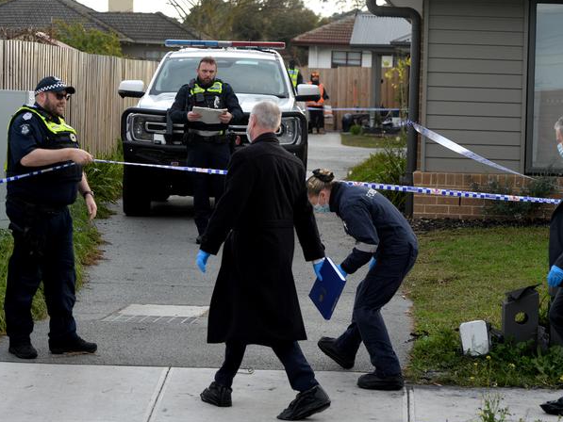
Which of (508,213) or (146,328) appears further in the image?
(508,213)

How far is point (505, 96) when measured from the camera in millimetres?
13071

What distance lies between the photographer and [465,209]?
1326cm

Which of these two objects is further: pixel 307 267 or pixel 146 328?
pixel 307 267

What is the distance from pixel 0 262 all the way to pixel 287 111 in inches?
180

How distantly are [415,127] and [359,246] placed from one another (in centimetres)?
627

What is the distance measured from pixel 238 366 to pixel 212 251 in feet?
2.24

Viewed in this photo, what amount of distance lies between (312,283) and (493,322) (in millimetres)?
2383

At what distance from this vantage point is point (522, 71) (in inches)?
512

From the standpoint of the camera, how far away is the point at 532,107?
13.1 metres

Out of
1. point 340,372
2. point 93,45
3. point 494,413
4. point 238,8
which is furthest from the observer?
point 238,8

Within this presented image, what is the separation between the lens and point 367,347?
676 centimetres

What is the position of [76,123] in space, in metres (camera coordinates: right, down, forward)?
(-2.91, -1.24, 15.87)

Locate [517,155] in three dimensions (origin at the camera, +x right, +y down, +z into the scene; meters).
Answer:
(2.77, -0.65, 13.10)

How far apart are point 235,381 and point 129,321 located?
5.73ft

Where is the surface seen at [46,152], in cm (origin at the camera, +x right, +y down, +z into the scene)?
(-147, -37, 700)

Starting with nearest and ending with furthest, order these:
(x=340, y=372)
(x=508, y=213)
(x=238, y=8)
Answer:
(x=340, y=372) → (x=508, y=213) → (x=238, y=8)

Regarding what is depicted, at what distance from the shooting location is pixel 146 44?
4768 cm

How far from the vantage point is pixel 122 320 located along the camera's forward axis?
8.39m

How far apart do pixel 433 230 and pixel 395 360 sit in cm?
626

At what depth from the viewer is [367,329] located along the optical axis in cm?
674

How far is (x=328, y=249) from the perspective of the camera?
1187cm

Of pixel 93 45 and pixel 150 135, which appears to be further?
pixel 93 45
